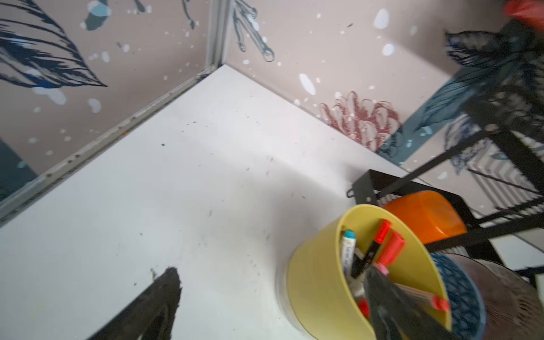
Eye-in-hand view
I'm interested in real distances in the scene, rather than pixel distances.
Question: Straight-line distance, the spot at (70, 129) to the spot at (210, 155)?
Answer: 21.5 centimetres

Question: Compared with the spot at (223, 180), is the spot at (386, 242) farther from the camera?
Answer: No

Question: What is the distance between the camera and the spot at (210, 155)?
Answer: 35.8 centimetres

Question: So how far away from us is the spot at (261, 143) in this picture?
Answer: 42.0 centimetres

